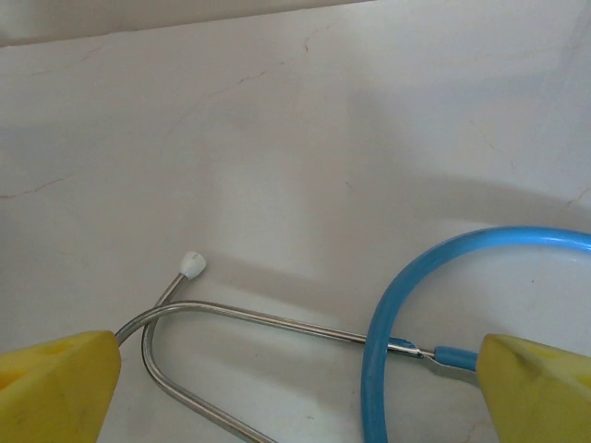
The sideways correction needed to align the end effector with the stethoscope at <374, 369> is 0.028 m to the right.
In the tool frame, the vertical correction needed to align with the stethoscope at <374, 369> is 0.037 m down.
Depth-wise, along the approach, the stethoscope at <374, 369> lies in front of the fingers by 0.026 m.
